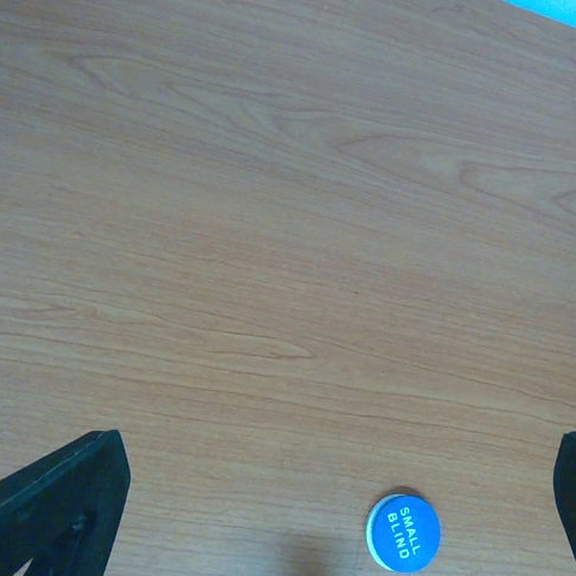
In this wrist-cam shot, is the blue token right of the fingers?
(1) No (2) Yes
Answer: 2
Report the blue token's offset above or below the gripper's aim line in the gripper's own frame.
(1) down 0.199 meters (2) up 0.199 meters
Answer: 1
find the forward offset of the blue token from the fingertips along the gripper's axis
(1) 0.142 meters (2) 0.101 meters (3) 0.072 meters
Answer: 1
